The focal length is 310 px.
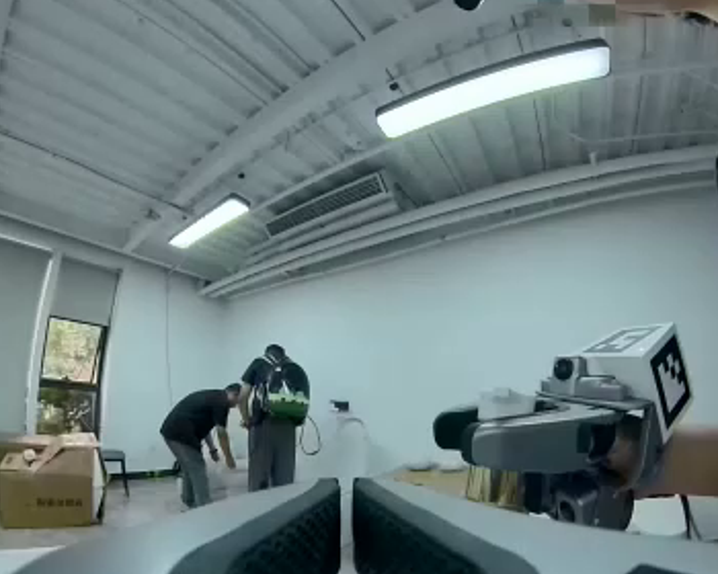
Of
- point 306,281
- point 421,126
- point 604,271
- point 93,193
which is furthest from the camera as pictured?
point 306,281

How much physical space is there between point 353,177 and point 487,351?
1.92 metres

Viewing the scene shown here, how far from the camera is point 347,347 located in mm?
3286

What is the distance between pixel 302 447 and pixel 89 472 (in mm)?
1989

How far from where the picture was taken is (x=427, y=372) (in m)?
2.76

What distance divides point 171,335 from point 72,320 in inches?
53.04

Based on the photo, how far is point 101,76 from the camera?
1473mm

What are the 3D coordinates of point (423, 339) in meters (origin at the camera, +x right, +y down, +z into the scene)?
(0.616, 0.490, 2.873)

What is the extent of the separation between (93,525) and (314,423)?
2.29 meters

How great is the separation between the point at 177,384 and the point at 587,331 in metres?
4.80

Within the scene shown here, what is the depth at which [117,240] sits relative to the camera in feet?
10.76

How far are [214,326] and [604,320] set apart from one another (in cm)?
484.5

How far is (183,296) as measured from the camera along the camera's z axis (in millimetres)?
4213

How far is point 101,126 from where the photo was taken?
1.84 metres

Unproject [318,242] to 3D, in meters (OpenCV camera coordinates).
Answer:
(-0.405, -0.455, 3.141)

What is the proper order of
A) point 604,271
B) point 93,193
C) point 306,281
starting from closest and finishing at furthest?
point 604,271 < point 93,193 < point 306,281

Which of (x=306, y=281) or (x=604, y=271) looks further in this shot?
(x=306, y=281)

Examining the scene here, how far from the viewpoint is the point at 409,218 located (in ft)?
8.73

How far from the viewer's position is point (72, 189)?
2.42 metres

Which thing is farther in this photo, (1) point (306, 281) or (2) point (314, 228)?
(1) point (306, 281)

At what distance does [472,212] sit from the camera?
98.45 inches

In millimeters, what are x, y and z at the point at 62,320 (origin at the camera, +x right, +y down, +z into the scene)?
(-3665, 330, 2879)

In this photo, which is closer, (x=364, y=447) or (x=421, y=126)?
(x=421, y=126)
